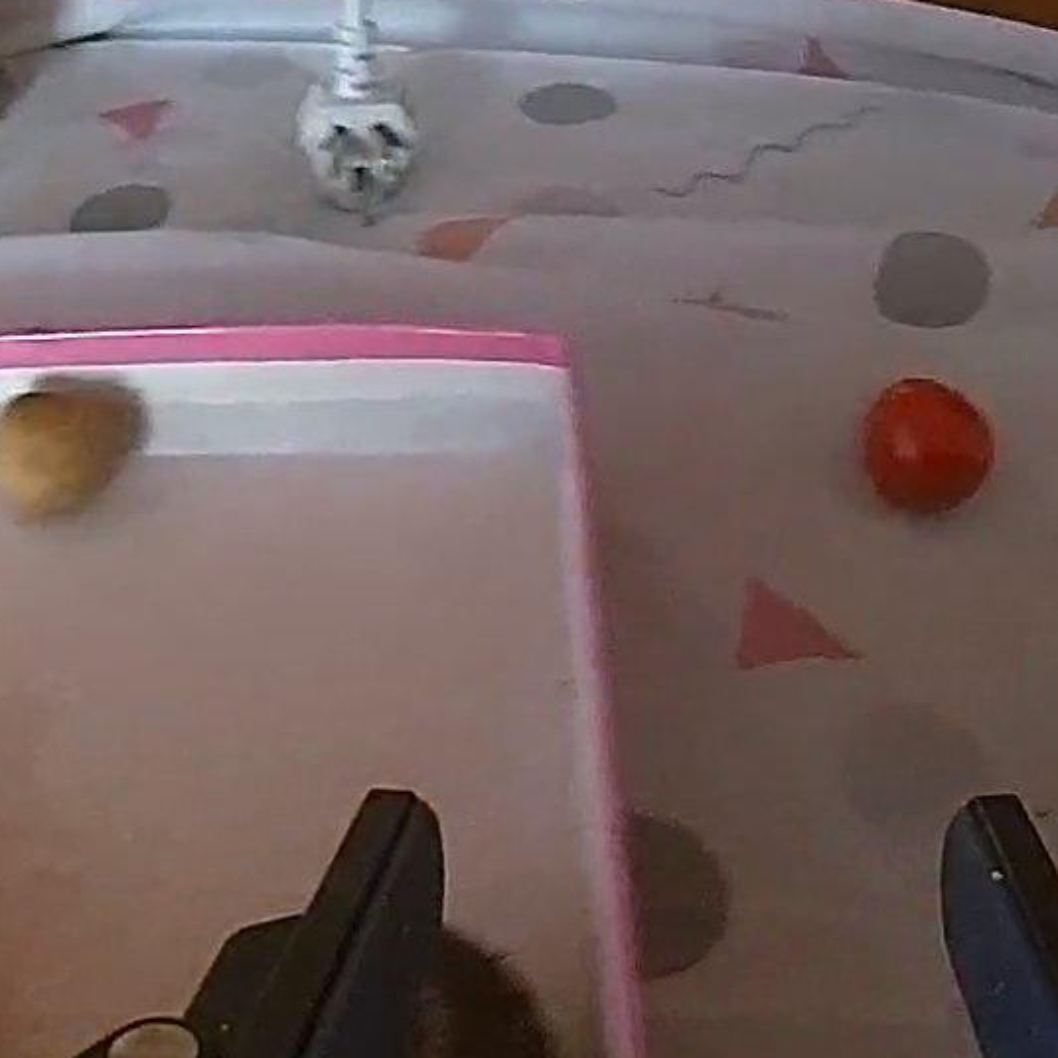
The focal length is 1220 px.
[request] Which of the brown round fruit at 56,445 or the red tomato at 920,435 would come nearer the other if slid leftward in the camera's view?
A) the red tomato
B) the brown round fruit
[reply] A
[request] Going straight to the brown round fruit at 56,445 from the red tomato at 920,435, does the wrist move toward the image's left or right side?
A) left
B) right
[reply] A
